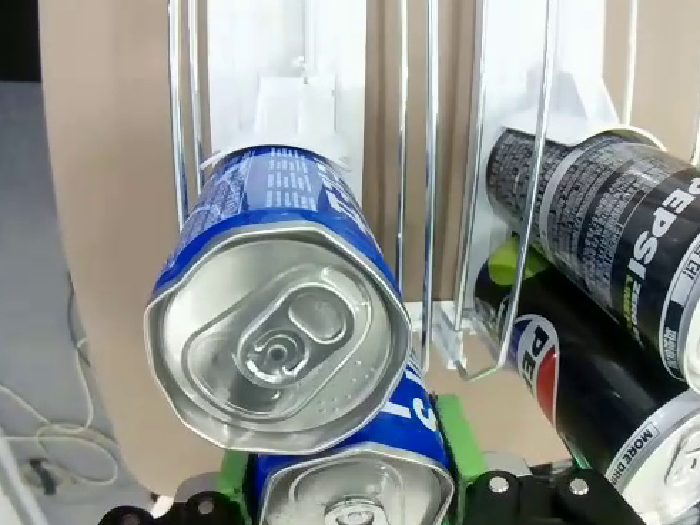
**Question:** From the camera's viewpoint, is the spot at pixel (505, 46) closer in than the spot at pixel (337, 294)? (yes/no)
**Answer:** No

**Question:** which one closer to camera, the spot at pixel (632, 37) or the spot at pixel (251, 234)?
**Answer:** The spot at pixel (251, 234)

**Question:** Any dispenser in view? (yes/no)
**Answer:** Yes

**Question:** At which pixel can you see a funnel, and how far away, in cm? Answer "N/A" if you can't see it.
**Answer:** N/A

